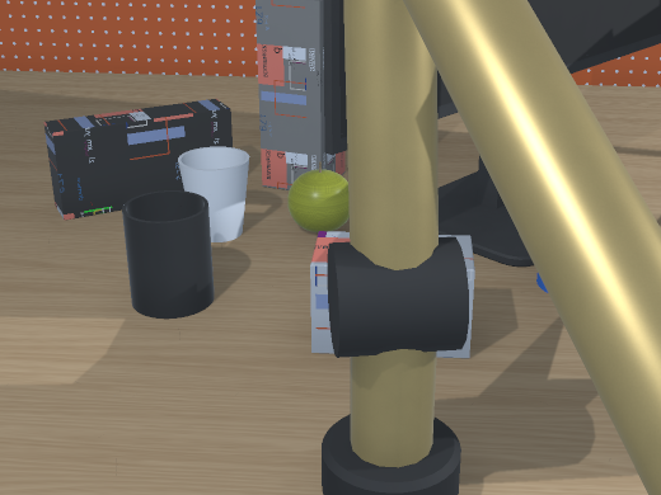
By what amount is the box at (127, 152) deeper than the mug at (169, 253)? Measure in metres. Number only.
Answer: 0.20
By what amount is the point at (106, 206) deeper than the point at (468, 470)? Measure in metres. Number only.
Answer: 0.37
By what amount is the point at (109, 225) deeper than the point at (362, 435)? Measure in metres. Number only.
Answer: 0.40
